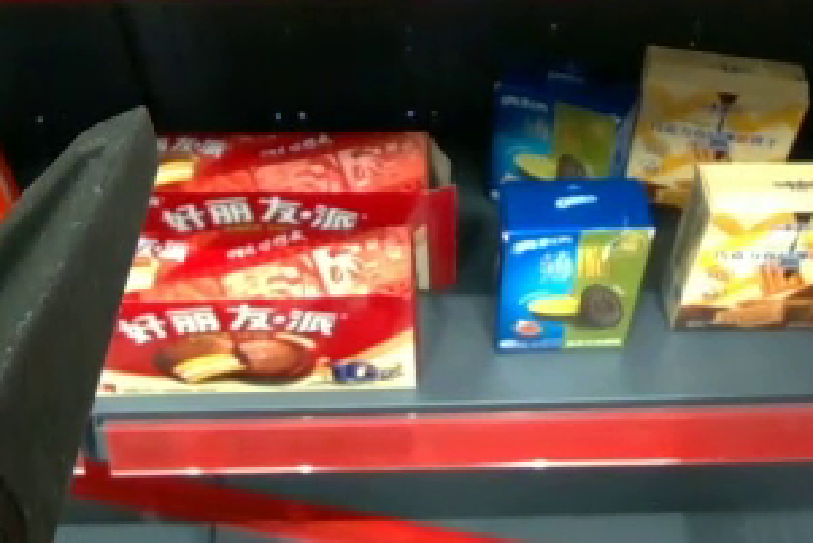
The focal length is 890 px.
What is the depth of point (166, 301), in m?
0.553
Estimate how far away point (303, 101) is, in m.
0.767
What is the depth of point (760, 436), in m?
0.662
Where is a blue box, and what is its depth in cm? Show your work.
Position in the image: (579, 222)
Opposite edges: (501, 264), (646, 264)
Apparent span = 646 - 501 = 145 px
True span ≈ 9.9 cm
Distance from the camera = focal length * true span / apparent span = 890 * 9.9 / 145 = 60.8 cm
